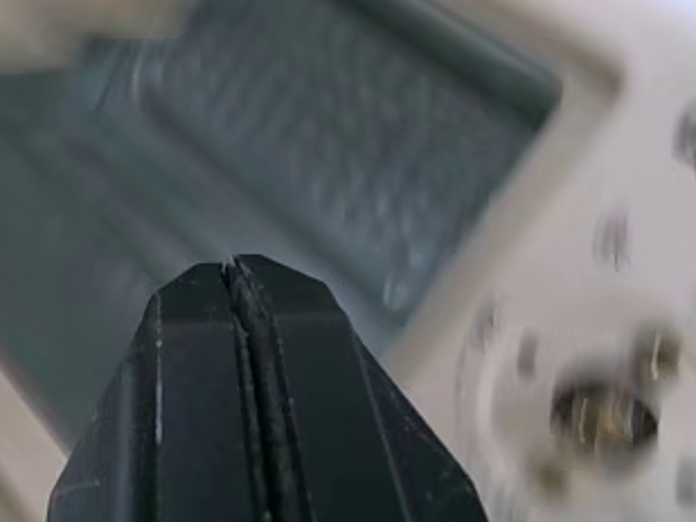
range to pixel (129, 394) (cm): 6.7
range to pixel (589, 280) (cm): 16.4
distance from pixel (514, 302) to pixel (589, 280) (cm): 1.4
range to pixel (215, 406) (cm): 6.7
